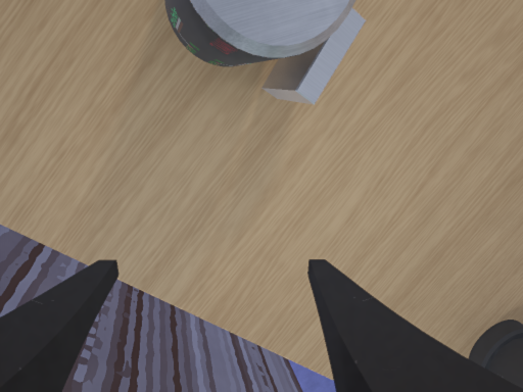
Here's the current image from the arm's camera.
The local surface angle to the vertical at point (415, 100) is 90°.
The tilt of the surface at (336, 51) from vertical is 90°.
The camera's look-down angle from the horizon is 65°.
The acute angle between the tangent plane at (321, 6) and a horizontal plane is 0°.
